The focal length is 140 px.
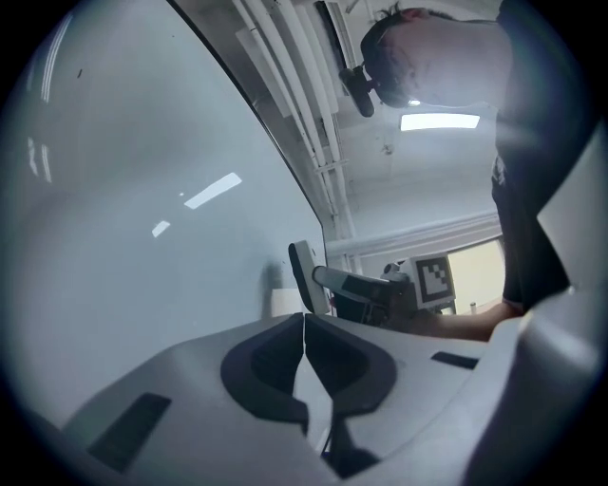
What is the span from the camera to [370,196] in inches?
97.47

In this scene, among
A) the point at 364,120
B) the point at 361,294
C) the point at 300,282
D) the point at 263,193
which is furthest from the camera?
the point at 364,120

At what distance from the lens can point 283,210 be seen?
0.311m

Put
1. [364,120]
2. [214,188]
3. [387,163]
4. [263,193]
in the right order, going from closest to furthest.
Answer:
[214,188]
[263,193]
[364,120]
[387,163]

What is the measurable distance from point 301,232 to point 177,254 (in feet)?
1.097

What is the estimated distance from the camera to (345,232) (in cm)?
221.4

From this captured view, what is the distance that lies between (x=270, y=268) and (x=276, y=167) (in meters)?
0.253

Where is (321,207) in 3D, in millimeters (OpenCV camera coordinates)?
(324, -685, 2682)

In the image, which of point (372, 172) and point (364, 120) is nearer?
point (364, 120)

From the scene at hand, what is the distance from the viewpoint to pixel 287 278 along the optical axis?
0.257 meters

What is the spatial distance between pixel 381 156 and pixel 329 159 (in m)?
1.151

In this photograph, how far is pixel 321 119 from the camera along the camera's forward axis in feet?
4.173

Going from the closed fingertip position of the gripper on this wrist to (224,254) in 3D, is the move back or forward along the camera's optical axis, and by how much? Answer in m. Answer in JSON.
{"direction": "forward", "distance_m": 0.026}

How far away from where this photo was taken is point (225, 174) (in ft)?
0.512

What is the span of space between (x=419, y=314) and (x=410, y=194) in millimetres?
3009

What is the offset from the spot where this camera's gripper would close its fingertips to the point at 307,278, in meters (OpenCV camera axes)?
(-0.004, -0.003, 0.088)

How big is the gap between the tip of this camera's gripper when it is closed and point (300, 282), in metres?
0.094

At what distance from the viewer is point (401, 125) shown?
1.136m

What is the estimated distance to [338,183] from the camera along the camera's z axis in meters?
1.902

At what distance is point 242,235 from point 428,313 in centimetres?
26.2

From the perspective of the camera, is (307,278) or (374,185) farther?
(374,185)

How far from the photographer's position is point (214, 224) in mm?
130

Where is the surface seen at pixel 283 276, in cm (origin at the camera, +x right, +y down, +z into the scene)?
(-3.7, 5.9, 24.4)

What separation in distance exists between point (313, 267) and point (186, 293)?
0.155m

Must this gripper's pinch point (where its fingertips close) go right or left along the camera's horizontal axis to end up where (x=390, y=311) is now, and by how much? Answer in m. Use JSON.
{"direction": "right", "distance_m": 0.102}

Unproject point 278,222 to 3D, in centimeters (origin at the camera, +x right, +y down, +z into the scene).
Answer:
(-5.1, -4.0, 27.7)

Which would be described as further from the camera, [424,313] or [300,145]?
[300,145]
